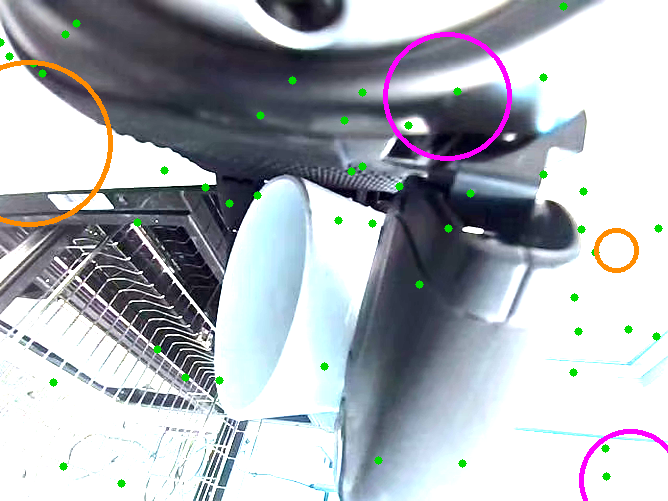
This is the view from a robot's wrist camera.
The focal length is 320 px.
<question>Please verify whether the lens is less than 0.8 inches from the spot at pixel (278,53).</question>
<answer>no</answer>
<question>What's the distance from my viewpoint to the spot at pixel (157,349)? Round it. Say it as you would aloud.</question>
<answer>nineteen inches</answer>
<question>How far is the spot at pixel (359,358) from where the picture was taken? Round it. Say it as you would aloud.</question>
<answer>three inches</answer>
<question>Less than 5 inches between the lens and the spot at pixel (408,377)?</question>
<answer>yes</answer>
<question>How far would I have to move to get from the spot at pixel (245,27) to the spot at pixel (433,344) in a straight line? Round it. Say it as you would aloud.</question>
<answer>two inches</answer>
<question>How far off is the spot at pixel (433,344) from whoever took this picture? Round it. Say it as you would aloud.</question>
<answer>two inches</answer>
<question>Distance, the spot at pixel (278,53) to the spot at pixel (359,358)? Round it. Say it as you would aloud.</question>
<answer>two inches</answer>
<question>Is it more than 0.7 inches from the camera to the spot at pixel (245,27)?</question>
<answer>yes</answer>
